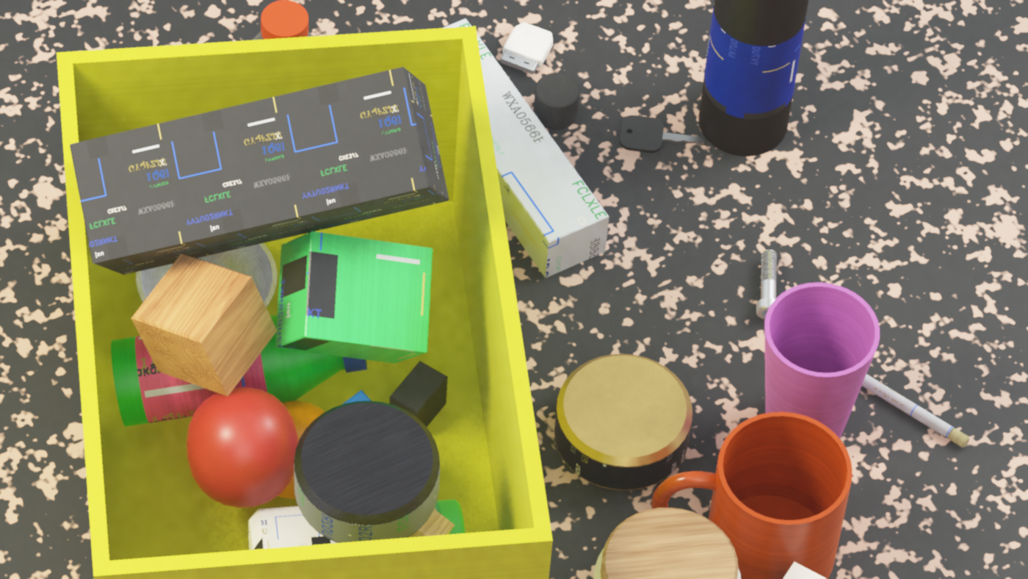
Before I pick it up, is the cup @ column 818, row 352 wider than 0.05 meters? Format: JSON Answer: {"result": true}
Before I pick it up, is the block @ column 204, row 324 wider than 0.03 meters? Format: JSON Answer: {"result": true}
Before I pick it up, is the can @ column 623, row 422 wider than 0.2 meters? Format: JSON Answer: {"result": false}
